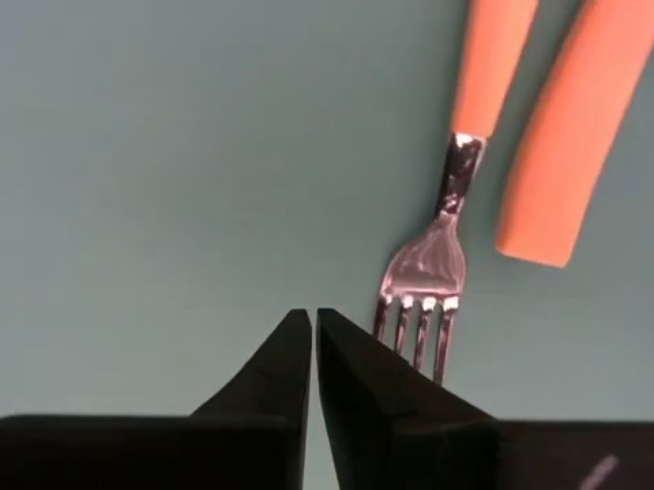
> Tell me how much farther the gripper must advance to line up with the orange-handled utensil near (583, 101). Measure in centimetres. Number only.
1.7
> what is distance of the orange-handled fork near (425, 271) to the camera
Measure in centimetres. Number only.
13.1
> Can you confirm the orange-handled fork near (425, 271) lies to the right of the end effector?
yes
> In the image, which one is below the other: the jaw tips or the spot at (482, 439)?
the spot at (482, 439)
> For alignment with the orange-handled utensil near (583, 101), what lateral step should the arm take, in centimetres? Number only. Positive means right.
6.7
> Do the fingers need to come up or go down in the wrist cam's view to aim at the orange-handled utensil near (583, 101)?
up
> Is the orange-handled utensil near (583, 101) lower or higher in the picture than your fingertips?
higher
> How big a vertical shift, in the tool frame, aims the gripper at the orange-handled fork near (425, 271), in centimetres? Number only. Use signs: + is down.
-0.4
